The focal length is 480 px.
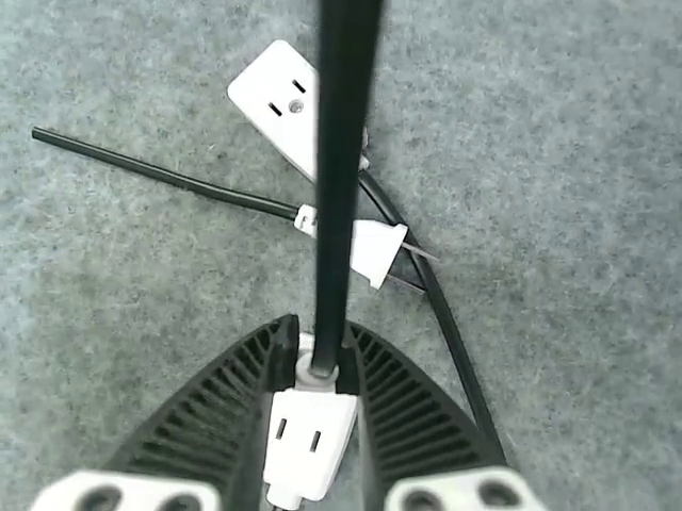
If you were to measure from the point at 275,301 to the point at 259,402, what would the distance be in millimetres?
93

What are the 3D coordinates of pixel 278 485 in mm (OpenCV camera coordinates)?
(-19, 78, 161)

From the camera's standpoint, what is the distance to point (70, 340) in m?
0.204

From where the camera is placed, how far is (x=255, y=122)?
0.182 m

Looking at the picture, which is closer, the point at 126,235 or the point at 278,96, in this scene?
the point at 278,96

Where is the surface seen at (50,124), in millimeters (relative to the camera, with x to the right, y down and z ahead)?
(-130, -58, 221)

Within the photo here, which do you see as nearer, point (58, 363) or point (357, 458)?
point (357, 458)

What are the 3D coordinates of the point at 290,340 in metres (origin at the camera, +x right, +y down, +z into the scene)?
(-0.011, 0.022, 0.118)

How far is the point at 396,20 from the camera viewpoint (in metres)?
0.200

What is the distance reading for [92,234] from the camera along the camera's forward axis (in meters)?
0.209

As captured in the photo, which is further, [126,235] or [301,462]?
[126,235]

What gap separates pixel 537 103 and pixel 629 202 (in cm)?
4.9

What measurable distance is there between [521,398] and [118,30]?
232 millimetres

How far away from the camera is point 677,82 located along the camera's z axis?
177mm

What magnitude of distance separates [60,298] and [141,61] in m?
0.111

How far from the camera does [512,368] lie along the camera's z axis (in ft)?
0.564

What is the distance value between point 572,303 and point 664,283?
3.1 cm

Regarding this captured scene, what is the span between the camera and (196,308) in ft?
0.643

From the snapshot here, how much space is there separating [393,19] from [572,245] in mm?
115

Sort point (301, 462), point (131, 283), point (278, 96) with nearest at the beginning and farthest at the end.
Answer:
1. point (301, 462)
2. point (278, 96)
3. point (131, 283)

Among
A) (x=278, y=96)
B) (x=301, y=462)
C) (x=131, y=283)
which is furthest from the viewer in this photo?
(x=131, y=283)

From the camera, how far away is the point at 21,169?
0.220m

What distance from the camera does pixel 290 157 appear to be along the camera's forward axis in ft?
0.595
